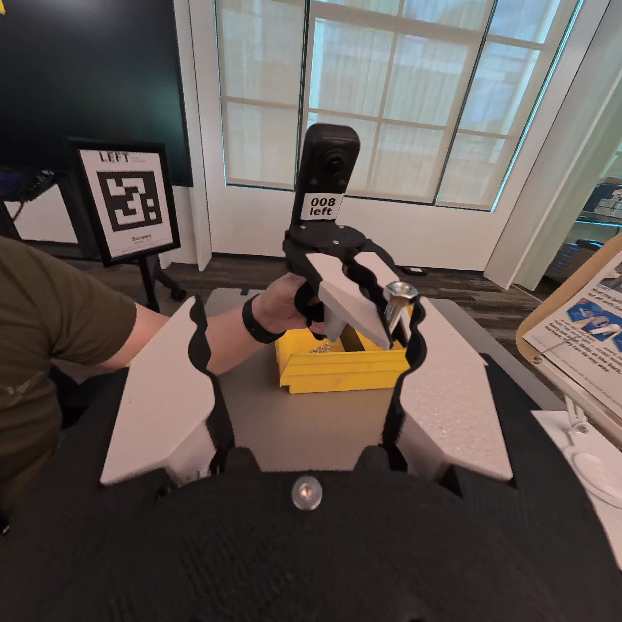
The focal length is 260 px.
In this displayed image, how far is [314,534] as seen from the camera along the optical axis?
45 millimetres

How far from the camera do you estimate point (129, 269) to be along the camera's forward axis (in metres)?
2.400

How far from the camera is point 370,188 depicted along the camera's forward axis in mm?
2806

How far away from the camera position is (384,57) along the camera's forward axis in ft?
7.518

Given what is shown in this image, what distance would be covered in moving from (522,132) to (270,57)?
2.556 metres

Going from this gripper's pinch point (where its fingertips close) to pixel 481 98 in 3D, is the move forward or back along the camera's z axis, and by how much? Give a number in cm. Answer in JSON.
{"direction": "forward", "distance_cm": 234.4}

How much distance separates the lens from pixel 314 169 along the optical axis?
0.711 feet

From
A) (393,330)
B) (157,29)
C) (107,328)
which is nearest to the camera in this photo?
(393,330)

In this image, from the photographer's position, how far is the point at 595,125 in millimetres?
2381

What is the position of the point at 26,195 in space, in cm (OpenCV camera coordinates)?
(-129.8, -52.8, 119.1)

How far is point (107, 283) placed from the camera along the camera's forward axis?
2.171m

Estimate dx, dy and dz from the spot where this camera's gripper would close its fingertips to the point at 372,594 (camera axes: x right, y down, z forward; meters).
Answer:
(0.010, 0.057, -0.113)

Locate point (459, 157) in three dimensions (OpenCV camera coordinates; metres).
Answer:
(1.557, -1.604, 2.735)

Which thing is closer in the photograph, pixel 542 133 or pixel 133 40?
pixel 133 40

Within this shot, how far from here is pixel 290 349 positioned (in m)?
0.561

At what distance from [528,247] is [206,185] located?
3.384 metres

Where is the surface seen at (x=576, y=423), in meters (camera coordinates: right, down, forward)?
(0.438, 0.185, 0.431)

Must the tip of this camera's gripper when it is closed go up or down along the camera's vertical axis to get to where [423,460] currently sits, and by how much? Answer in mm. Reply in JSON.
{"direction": "down", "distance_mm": 52}

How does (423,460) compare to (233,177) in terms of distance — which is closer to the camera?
(423,460)

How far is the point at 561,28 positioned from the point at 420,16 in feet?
4.212

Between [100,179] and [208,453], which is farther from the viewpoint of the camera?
[100,179]

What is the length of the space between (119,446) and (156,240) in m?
0.930

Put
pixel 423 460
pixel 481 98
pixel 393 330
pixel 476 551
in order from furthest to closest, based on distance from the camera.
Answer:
pixel 481 98, pixel 393 330, pixel 423 460, pixel 476 551

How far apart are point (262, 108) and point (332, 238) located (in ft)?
9.305

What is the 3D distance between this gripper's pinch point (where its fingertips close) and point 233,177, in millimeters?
2923

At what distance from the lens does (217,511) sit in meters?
0.047

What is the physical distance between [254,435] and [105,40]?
1.536 m
